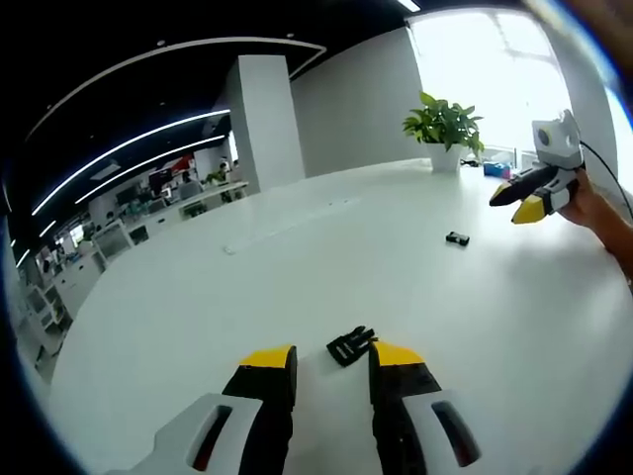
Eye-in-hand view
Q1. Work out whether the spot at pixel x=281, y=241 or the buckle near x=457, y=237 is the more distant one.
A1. the spot at pixel x=281, y=241

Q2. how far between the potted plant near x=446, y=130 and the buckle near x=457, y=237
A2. 0.675 meters

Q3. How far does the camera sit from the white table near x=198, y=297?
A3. 0.216 meters

